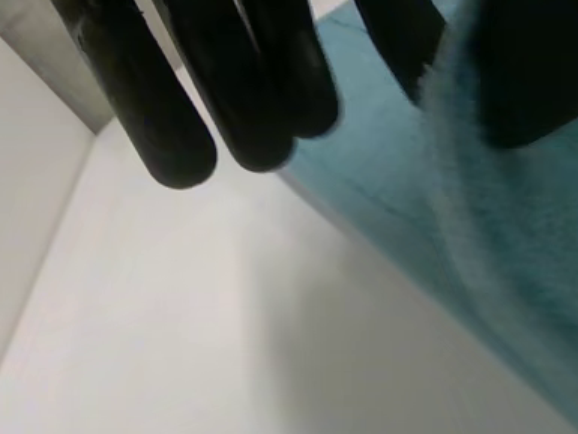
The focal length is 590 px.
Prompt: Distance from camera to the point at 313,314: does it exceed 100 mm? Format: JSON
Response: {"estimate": true}

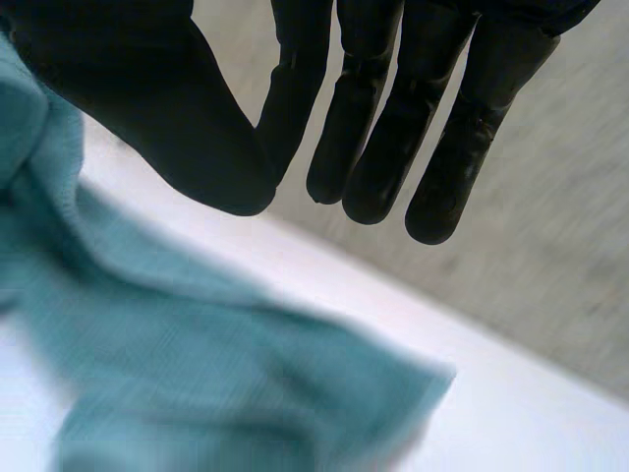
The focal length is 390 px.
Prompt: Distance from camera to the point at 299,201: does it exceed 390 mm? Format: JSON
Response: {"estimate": true}

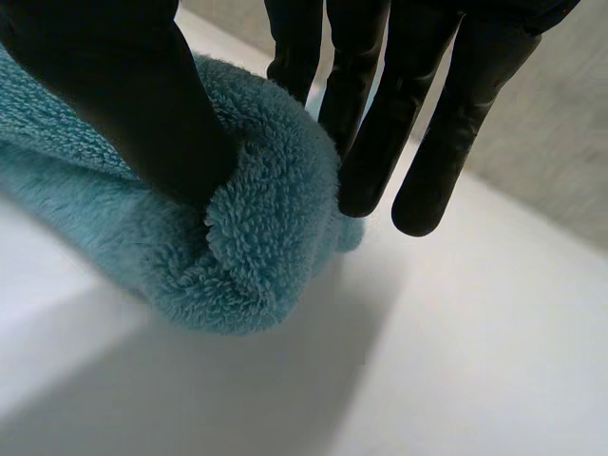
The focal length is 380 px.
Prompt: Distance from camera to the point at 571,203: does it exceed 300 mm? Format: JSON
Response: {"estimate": true}

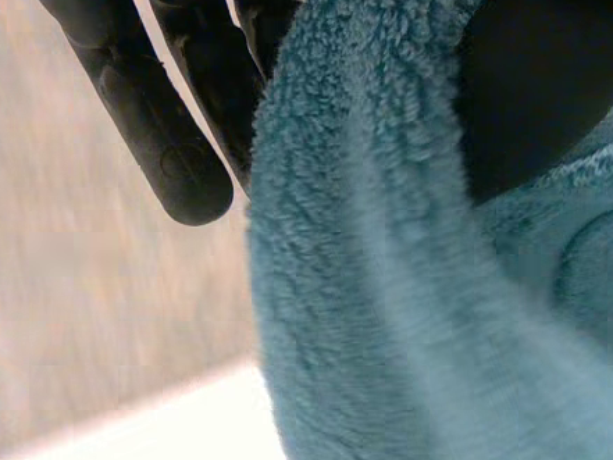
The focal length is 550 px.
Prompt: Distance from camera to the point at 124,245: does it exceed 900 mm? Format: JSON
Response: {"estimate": false}

